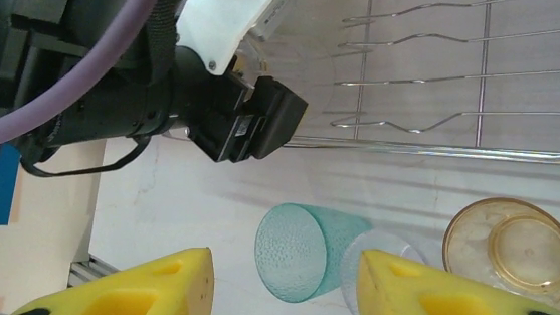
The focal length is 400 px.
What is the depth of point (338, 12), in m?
0.441
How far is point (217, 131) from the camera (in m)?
0.268
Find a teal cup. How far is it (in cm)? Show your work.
Pixel: (303, 241)
Opposite edges: (295, 302), (320, 207)
Size in pixels = sqrt((320 - 295)^2 + (302 - 207)^2) = 98 px
Physical size: about 7.4 cm
Depth = focal length * physical size / size in pixels = 400 * 7.4 / 98 = 30.2 cm
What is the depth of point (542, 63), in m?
0.300
